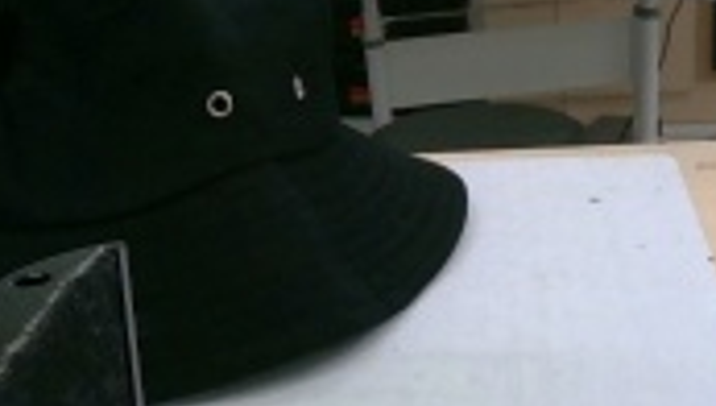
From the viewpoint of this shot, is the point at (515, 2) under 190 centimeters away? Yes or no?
no

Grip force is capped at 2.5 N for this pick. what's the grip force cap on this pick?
2.5 N

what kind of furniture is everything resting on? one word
Table

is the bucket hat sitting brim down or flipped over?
It's sitting upright with the brim down.

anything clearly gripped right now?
No, nothing is clearly held in the gripper.

